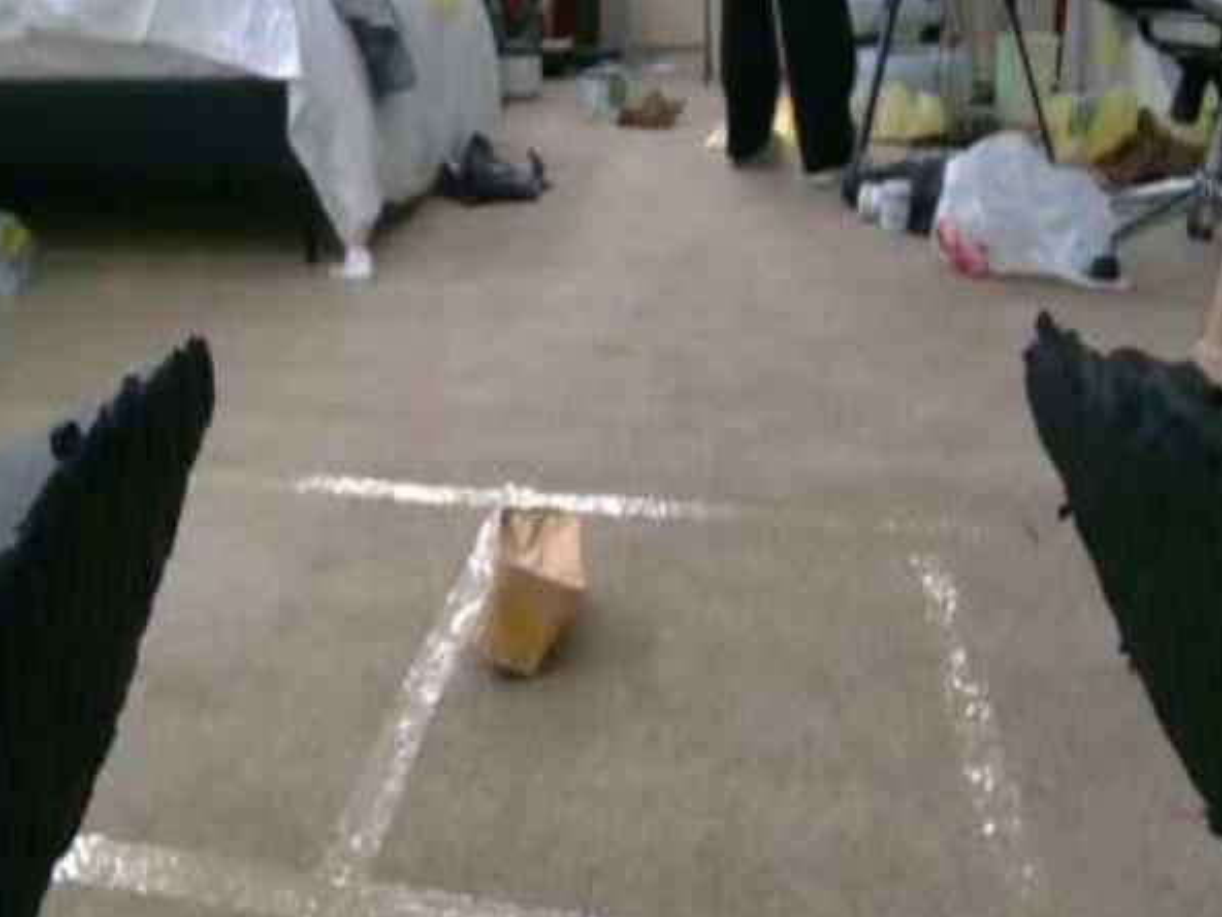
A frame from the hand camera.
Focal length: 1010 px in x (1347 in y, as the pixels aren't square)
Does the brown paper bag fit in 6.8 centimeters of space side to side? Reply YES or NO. NO
